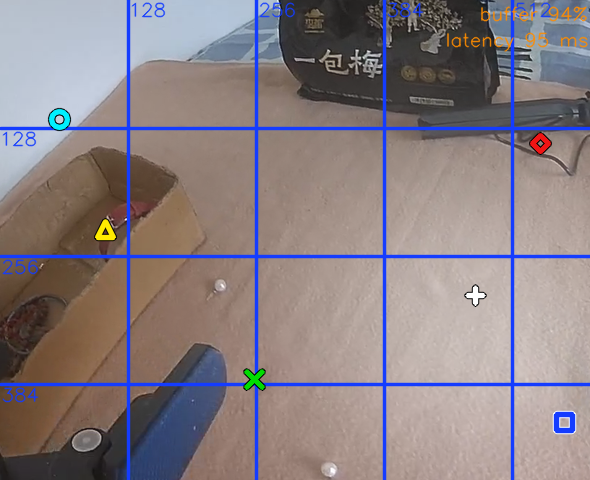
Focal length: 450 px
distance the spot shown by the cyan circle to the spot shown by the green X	21.9in
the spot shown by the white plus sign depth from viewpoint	10.8in
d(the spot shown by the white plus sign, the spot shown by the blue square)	4.1in
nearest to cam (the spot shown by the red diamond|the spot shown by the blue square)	The spot shown by the blue square
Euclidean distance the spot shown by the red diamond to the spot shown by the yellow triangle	15.5in
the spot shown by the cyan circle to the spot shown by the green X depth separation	13.3in
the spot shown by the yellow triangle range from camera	12.9in
